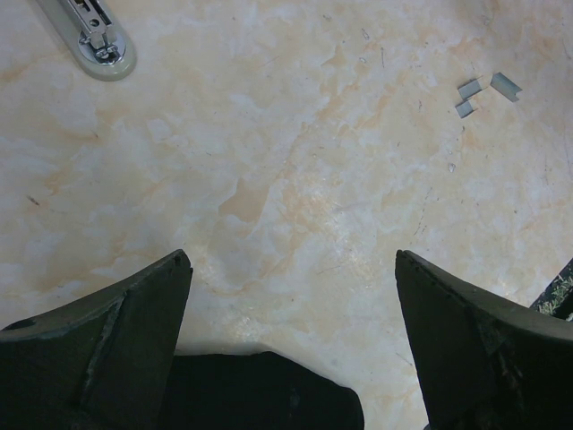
1. How far must I translate sideways so my jaws align with the black cloth near (263, 391), in cm? Leave out the unit. Count right as positive.
-1.9
